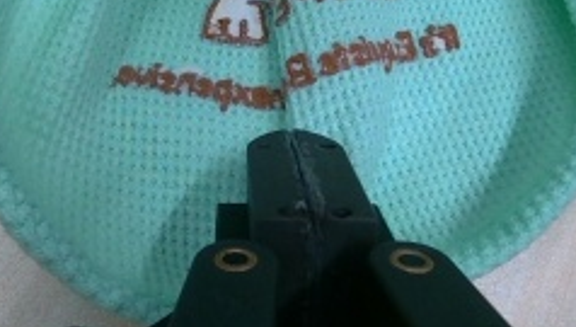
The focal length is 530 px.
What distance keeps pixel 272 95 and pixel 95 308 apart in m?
0.05

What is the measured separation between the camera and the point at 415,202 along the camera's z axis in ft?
0.33

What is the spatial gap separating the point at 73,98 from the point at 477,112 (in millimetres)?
79

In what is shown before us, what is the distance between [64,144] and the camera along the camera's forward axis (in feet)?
0.30

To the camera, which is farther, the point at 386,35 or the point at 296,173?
the point at 386,35

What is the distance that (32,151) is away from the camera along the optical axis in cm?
9.1

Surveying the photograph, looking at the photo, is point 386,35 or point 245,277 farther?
point 386,35

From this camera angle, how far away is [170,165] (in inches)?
3.76

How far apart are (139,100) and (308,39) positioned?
1.35 inches

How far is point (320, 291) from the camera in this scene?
76 mm

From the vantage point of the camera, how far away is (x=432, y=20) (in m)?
0.11

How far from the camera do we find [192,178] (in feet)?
0.31

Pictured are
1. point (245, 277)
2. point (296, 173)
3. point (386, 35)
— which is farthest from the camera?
point (386, 35)

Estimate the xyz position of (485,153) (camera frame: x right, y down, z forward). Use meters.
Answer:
(0.038, -0.002, 0.106)

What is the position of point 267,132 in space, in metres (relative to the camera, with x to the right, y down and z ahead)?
(-0.004, -0.006, 0.100)

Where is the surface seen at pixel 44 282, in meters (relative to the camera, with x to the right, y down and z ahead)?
(-0.046, 0.023, 0.097)

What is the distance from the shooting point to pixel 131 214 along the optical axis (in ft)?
0.30

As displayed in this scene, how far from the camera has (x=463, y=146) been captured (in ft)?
0.35

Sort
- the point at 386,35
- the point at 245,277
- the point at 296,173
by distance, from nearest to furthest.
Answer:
1. the point at 245,277
2. the point at 296,173
3. the point at 386,35

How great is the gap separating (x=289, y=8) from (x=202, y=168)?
0.04 m

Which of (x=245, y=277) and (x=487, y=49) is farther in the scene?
(x=487, y=49)

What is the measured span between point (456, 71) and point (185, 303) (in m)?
0.08
